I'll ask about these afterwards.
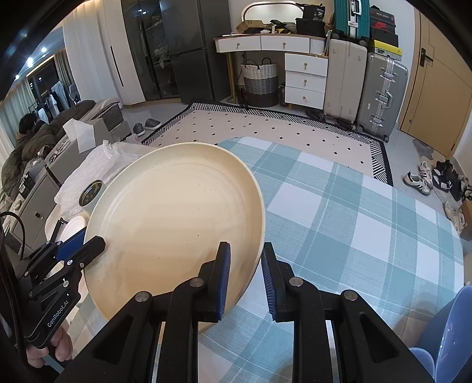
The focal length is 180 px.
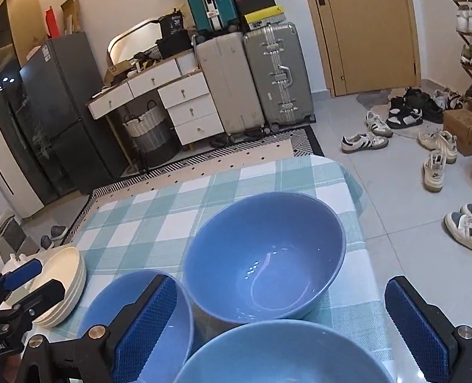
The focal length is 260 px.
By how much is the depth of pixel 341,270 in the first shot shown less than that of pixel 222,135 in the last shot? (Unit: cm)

187.5 cm

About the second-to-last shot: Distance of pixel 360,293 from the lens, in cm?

Around 21.4 cm

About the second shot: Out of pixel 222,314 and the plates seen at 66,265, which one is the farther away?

The plates seen at 66,265

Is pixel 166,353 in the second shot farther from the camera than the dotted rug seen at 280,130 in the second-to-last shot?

No

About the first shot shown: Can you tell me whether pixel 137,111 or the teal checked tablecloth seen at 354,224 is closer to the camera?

The teal checked tablecloth seen at 354,224

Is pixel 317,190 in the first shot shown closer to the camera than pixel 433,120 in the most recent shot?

Yes

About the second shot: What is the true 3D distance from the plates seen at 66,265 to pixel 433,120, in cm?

Around 215.0 cm

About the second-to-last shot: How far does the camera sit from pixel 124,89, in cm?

Around 223.4 cm

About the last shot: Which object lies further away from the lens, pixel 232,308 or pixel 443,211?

Pixel 443,211

